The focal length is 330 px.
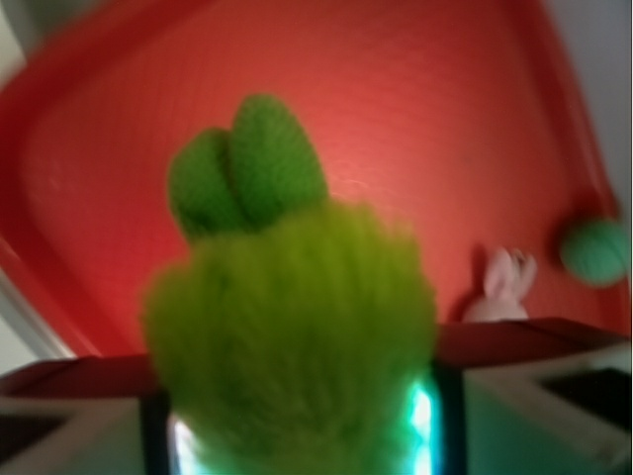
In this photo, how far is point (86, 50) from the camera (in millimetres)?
137

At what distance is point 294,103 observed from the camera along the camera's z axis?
15.5 cm

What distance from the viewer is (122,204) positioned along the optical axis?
15.8 cm

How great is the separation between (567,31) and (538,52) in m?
0.019

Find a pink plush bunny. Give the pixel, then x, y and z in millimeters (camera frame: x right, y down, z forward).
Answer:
[504, 287], at (118, 26, 183)

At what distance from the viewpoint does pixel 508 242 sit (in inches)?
7.25

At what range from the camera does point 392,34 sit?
0.499 feet

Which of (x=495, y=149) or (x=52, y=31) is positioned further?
(x=495, y=149)

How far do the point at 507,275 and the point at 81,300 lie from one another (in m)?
0.234

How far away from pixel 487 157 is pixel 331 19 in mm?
107

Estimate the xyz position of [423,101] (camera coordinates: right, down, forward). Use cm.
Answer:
(6.2, -7.1, 16.1)

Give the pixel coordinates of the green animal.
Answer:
[297, 317]

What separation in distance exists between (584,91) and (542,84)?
0.022 m

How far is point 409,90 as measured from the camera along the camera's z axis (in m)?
0.158

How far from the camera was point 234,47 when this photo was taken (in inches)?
5.79

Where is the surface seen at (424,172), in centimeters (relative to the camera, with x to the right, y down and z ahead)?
(6.5, -3.6, 16.9)

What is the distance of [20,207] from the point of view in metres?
0.150
